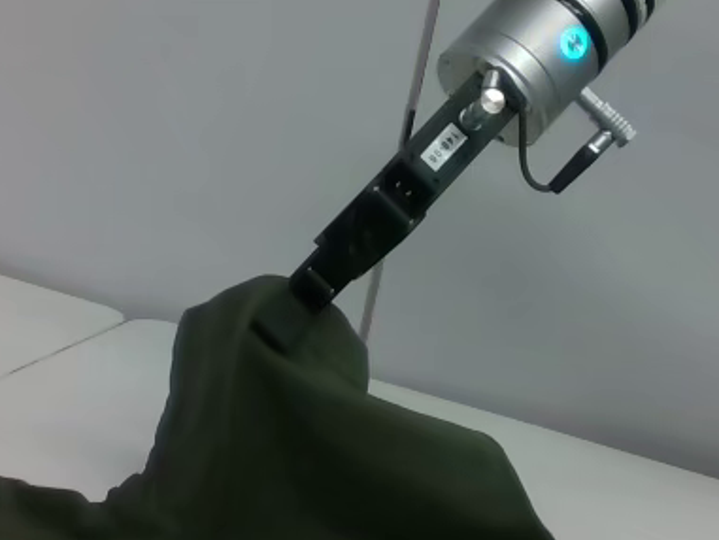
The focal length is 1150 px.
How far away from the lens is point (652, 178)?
2.572 feet

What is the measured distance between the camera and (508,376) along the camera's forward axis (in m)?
0.831

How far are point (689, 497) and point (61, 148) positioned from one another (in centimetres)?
52.2

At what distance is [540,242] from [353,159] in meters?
0.145

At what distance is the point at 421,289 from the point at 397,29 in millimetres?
186

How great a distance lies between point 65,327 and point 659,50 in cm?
45.1

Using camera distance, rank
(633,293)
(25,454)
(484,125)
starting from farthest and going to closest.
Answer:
(633,293) > (25,454) > (484,125)

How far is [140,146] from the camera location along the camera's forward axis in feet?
2.856

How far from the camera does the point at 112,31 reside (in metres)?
0.858

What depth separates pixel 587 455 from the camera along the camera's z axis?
779mm

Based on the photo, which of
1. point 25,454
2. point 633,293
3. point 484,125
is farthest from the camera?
point 633,293

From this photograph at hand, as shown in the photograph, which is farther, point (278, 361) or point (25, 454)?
point (25, 454)

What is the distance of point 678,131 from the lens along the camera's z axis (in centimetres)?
77.4

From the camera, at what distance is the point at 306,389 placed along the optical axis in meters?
0.489

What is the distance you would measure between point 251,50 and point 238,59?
1.2 centimetres

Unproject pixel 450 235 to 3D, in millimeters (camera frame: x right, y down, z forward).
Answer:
(64, -25, 820)

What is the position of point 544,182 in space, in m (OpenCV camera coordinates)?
(0.127, -0.061, 0.799)

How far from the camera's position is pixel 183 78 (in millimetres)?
851

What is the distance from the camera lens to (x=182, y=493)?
51.4 cm

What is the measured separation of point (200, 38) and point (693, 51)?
0.344 metres

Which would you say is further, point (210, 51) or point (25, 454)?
point (210, 51)

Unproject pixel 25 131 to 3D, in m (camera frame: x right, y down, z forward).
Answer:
(-0.262, -0.109, 0.893)
